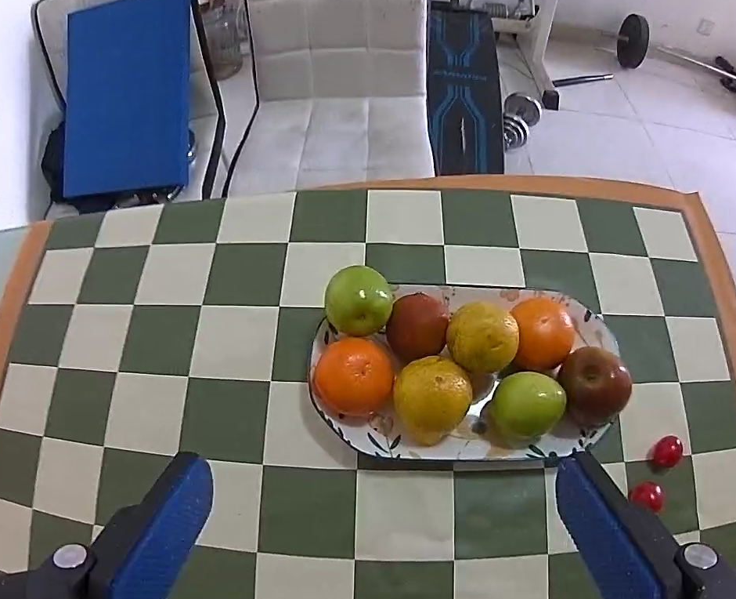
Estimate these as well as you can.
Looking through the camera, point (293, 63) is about 100.9 cm away.
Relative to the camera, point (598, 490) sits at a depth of 9.3 cm.
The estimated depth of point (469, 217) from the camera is 50.8 cm.
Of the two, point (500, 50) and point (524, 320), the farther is point (500, 50).
